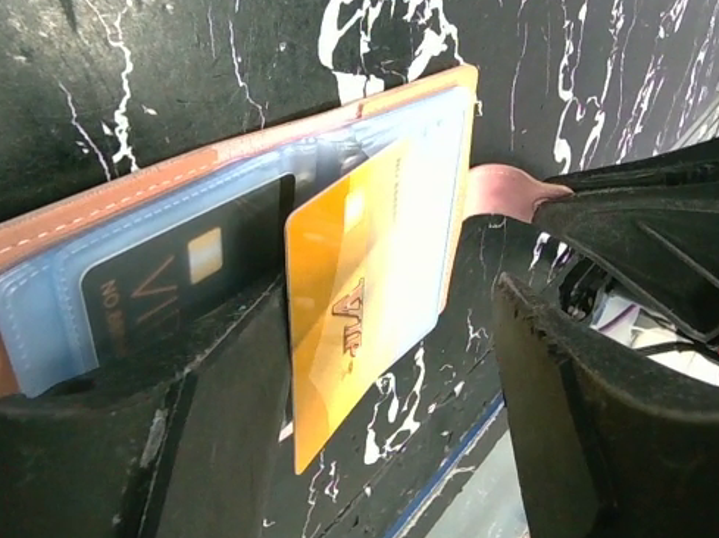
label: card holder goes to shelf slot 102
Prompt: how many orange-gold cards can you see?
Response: there is one orange-gold card.

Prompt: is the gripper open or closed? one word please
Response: open

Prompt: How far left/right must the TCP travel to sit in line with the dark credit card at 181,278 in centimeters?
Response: left: 4.1 cm

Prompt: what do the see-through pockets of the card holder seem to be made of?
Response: they seem to be made of clear plastic.

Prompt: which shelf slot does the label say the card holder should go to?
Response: it should go to shelf slot 102.

